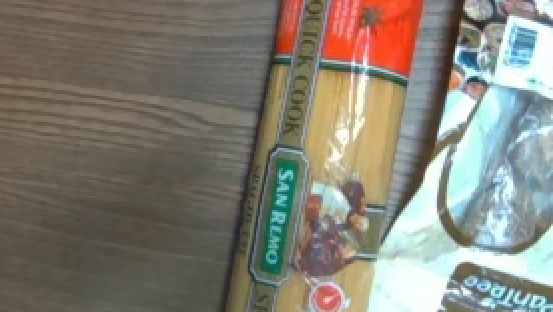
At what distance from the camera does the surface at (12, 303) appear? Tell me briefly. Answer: The surface at (12, 303) sits 409 mm from the camera.
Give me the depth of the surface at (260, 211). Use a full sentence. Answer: In camera coordinates, the surface at (260, 211) has a depth of 380 mm.
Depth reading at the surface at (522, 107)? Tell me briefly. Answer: The surface at (522, 107) sits 382 mm from the camera.
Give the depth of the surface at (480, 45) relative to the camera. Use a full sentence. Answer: Measured from the camera, the surface at (480, 45) is 384 mm away.
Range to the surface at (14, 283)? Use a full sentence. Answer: The camera sees the surface at (14, 283) at a depth of 409 mm.
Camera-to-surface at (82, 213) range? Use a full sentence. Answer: The distance from the camera to the surface at (82, 213) is 410 mm.
